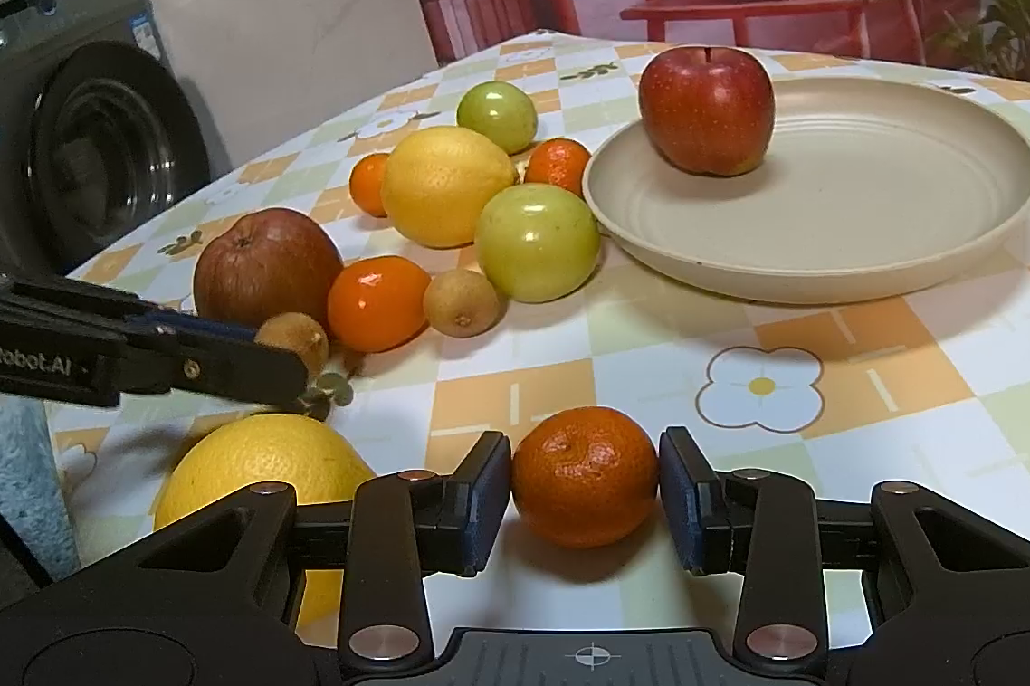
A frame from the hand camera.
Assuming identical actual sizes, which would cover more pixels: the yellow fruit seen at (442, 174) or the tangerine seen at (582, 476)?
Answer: The tangerine
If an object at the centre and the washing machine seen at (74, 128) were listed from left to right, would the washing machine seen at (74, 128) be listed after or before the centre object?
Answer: Before
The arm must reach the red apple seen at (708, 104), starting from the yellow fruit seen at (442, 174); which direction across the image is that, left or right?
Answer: Right
